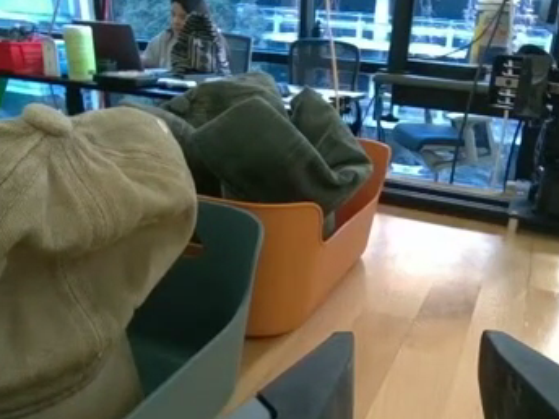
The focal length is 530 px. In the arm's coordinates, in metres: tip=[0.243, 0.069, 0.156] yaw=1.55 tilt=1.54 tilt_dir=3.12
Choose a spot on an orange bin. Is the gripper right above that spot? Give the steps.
Orange bin: pixel (307, 259)
Spot straight below the gripper: below the image
Offset right in the image ~ -0.041 m
Offset up in the image ~ 0.281 m
Image right, in the arm's axes = (cos(yaw), sin(yaw)) = (cos(1.55), sin(1.55)) = (0.021, 1.000)
Image up, in the arm's axes = (-sin(yaw), cos(yaw)) = (-1.000, 0.021)
Move = offset right * image right + offset up * image up = -0.041 * (0.021, 1.000) + 0.281 * (-1.000, 0.021) = (-0.282, -0.035) m
Target = tip + move = (0.243, 0.069) + (-0.282, -0.035) = (-0.039, 0.034) m
Distance to move = sqrt((-0.282)**2 + (-0.035)**2) = 0.284 m
Lined up (within 0.02 m)? 0.284 >= 0.02, so no
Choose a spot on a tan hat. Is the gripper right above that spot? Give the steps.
Tan hat: pixel (15, 221)
Spot straight below the gripper: below the image
Offset right in the image ~ -0.129 m
Offset up in the image ~ 0.076 m
Image right, in the arm's axes = (cos(yaw), sin(yaw)) = (cos(1.55), sin(1.55)) = (0.021, 1.000)
Image up, in the arm's axes = (-sin(yaw), cos(yaw)) = (-1.000, 0.021)
Move = offset right * image right + offset up * image up = -0.129 * (0.021, 1.000) + 0.076 * (-1.000, 0.021) = (-0.079, -0.127) m
Target = tip + move = (0.243, 0.069) + (-0.079, -0.127) = (0.164, -0.058) m
Distance to move = sqrt((-0.079)**2 + (-0.127)**2) = 0.150 m
Lined up (within 0.02 m)? 0.150 >= 0.02, so no
